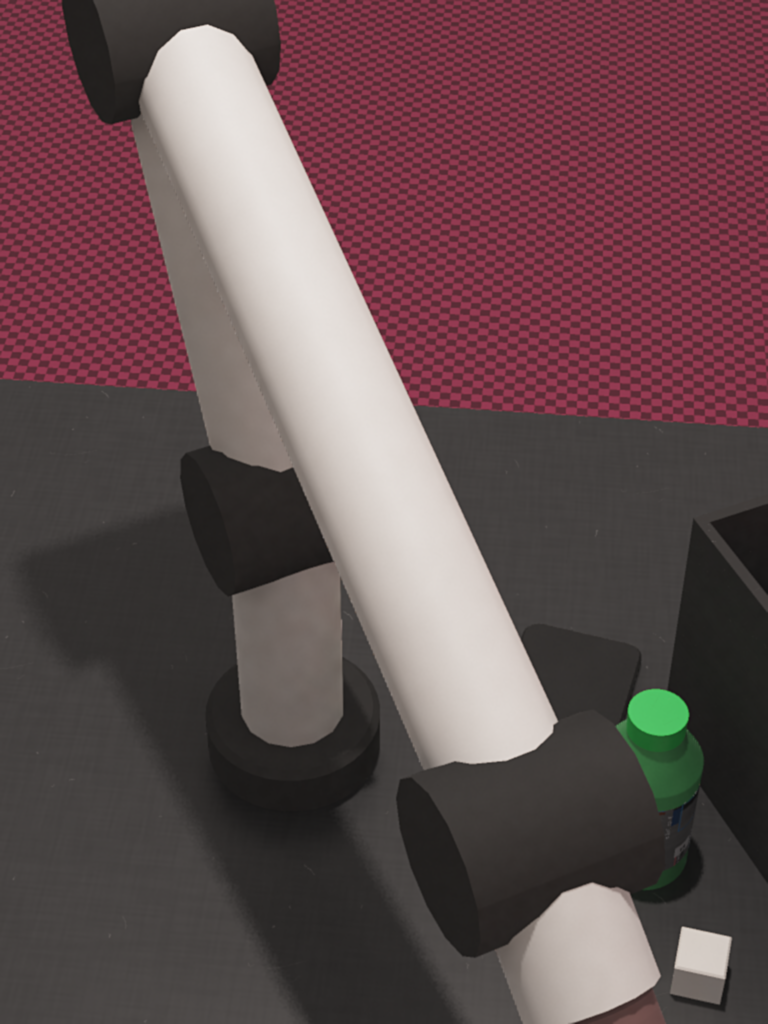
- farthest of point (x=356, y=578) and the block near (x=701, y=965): block near (x=701, y=965)
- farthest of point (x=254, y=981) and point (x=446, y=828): point (x=254, y=981)
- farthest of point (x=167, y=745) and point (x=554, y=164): point (x=554, y=164)
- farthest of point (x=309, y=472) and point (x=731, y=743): point (x=731, y=743)
